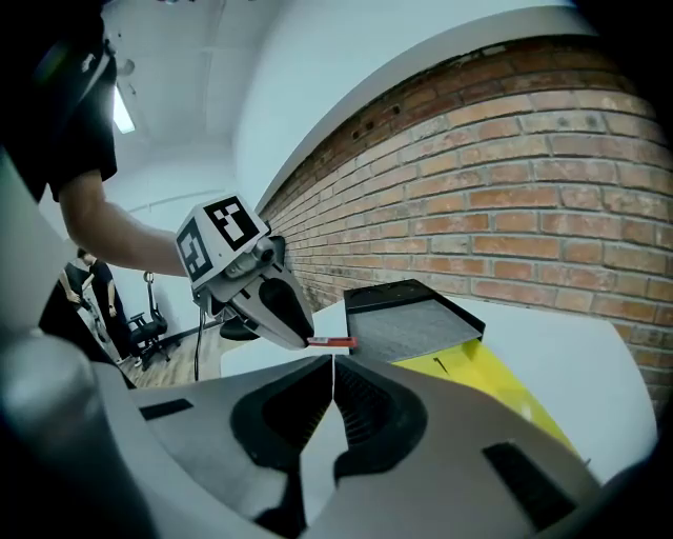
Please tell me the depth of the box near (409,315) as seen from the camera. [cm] 27.5
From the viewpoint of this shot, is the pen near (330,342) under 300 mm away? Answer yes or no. Yes
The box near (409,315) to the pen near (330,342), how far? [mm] 178
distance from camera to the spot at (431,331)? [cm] 21.8
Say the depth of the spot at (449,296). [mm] 430
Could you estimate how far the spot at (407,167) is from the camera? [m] 0.419
